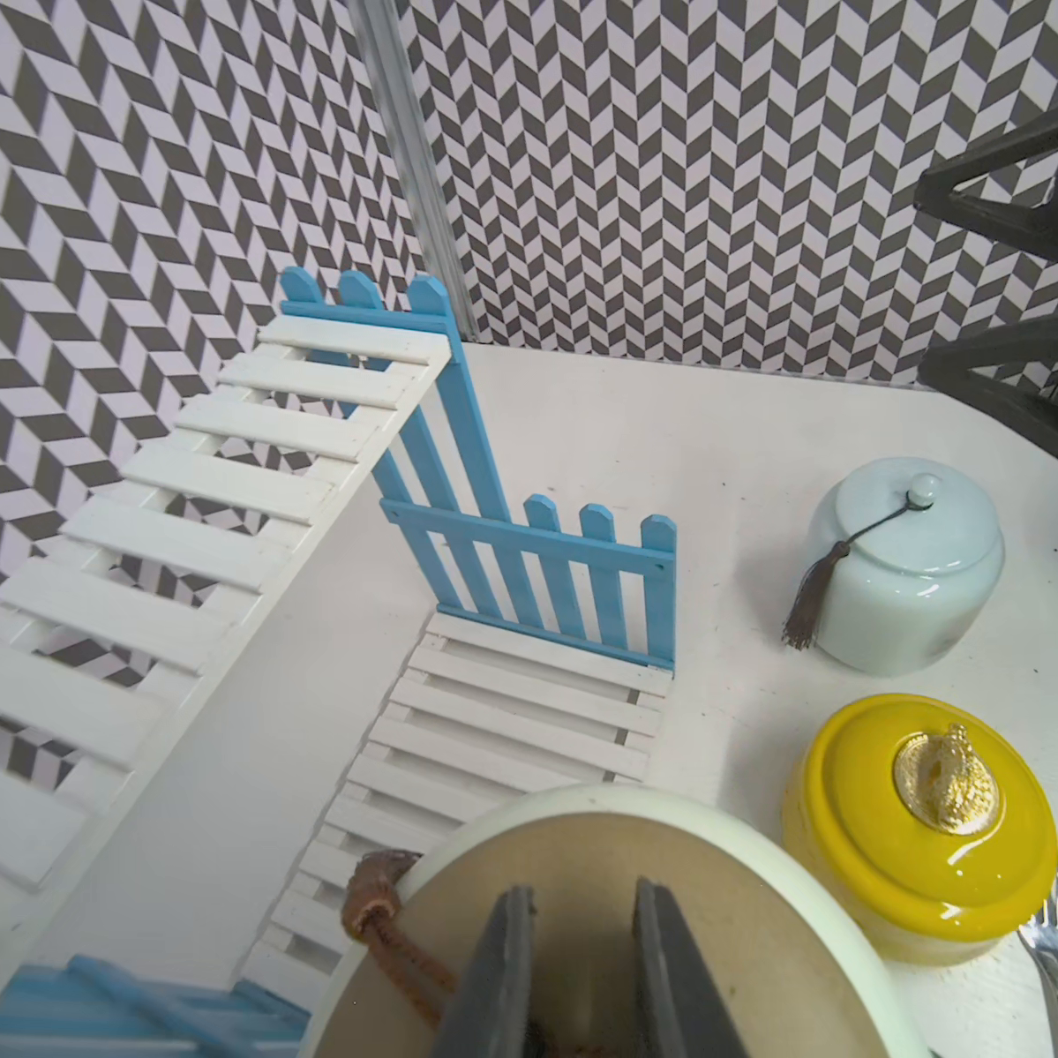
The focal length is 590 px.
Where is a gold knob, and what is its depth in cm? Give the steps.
Position in the image: (941, 776)
Endpoints: (908, 807), (983, 761)
Apparent span = sqrt((983 - 908)**2 + (807 - 761)**2) = 88 px
True span ~ 4.3 cm
Depth = focal length * true span / apparent span = 590 * 4.3 / 88 = 28.8 cm
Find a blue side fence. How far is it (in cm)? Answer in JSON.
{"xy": [465, 530], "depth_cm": 41.5}
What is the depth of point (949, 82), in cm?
49.2
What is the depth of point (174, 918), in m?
0.418
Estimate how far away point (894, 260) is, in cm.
60.4
